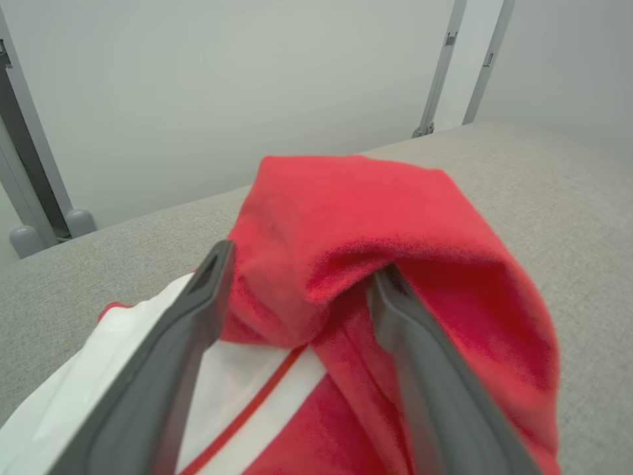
Q: I'm trying to figure out if the spot at pixel x=279, y=47 or the seat at x=607, y=198 is closer to the camera. Which?
A: The seat at x=607, y=198
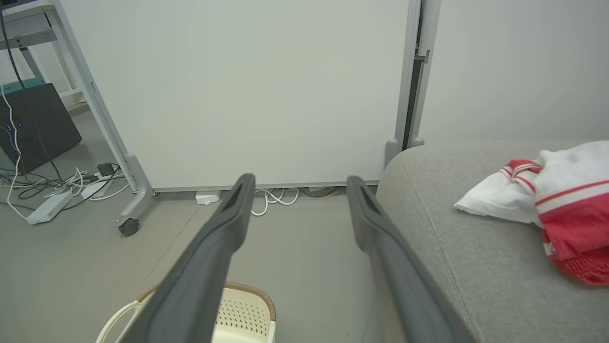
Q: I'm trying to figure out if the spot at pixel x=498, y=320 or the basket at x=240, y=314 is closer to the camera. Which?
A: The spot at pixel x=498, y=320
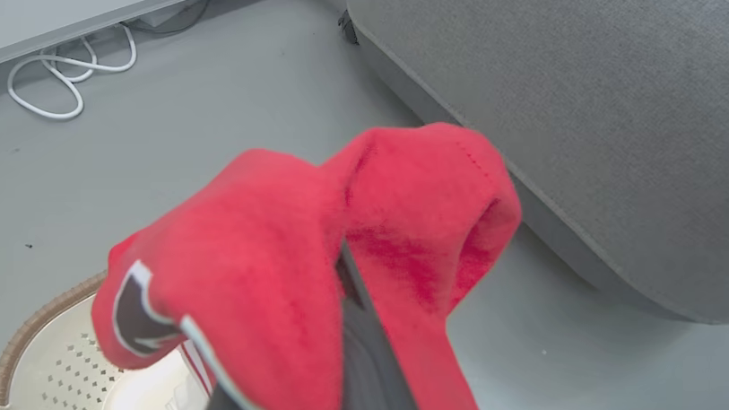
Q: I'm trying to figure out if the spot at pixel x=255, y=91 or the perforated basket at x=53, y=405 is closer to the camera. Which?
A: The perforated basket at x=53, y=405
